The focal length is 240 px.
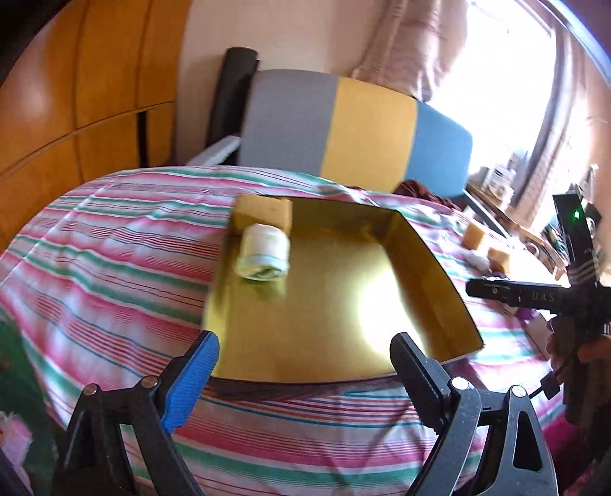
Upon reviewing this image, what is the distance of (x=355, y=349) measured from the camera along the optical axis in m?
0.23

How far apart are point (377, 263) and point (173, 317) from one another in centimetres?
28.7

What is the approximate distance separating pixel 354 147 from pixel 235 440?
1.03m

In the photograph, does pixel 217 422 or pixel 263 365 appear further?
pixel 263 365

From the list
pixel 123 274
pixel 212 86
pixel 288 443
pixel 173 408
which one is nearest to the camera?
pixel 173 408

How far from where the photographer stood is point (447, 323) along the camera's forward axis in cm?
24.8

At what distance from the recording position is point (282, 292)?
273 mm

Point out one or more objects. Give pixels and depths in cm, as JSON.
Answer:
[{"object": "white roll", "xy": [477, 260], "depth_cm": 39.3}, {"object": "shiny gold box", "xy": [420, 252], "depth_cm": 31.6}]

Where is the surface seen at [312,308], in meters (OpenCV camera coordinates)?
(0.010, 0.047, 0.262)

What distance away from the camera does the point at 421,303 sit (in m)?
0.29

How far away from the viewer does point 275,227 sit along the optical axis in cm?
29.4

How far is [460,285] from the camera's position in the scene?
0.34 meters

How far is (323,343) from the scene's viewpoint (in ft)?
0.76

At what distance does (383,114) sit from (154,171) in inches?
35.79

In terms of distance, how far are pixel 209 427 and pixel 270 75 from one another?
1154mm

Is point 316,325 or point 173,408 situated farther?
point 316,325

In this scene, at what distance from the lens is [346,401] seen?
18.4 cm

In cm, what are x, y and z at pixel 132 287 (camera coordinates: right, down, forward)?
(-21.2, 2.6, 23.5)
